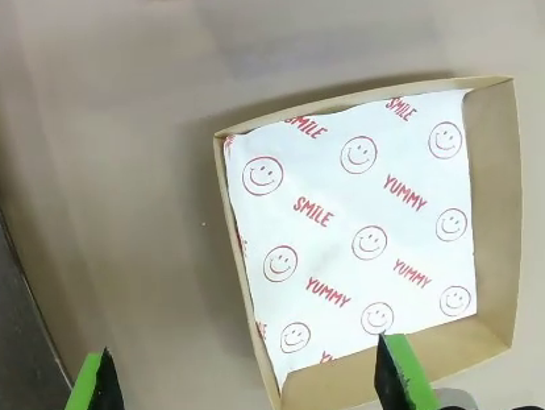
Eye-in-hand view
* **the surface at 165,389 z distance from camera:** 23.4 cm
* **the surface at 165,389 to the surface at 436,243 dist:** 16.0 cm
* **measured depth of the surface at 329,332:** 23.9 cm
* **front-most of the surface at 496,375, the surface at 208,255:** The surface at 208,255
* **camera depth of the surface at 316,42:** 19.6 cm
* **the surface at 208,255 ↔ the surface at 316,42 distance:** 10.6 cm
